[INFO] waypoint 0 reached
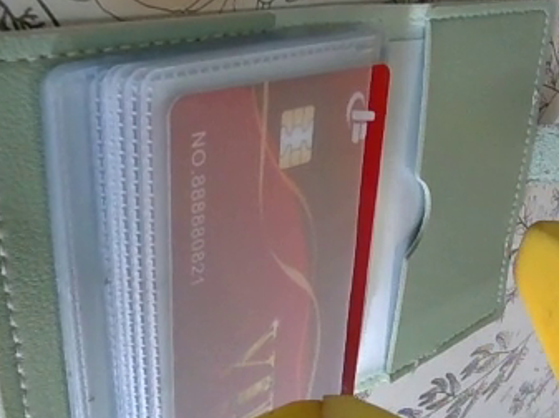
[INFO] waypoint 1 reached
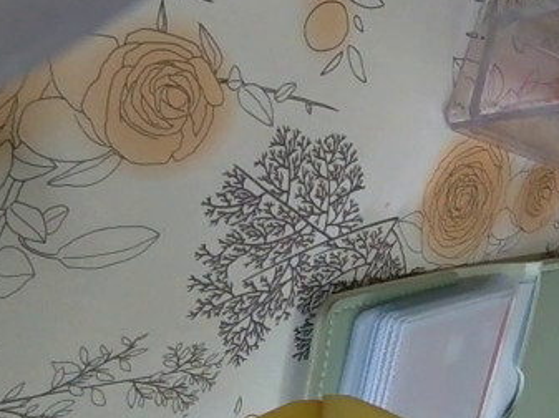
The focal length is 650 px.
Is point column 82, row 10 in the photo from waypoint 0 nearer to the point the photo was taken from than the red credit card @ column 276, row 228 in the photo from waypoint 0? Yes.
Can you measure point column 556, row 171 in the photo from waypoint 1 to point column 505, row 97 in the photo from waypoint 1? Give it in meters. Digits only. 0.055
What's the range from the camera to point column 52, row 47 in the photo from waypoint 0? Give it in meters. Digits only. 0.095
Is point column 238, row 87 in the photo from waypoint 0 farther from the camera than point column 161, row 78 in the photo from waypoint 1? No.
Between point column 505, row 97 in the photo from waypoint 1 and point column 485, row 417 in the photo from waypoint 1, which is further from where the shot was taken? point column 485, row 417 in the photo from waypoint 1
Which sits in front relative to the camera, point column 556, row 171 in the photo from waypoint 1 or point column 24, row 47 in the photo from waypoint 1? point column 24, row 47 in the photo from waypoint 1
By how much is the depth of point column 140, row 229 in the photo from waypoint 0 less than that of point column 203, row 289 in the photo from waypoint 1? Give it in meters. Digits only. 0.045
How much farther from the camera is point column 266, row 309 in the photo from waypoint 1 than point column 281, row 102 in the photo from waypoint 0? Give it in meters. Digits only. 0.049
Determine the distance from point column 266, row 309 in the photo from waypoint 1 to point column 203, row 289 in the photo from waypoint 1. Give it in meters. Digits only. 0.020
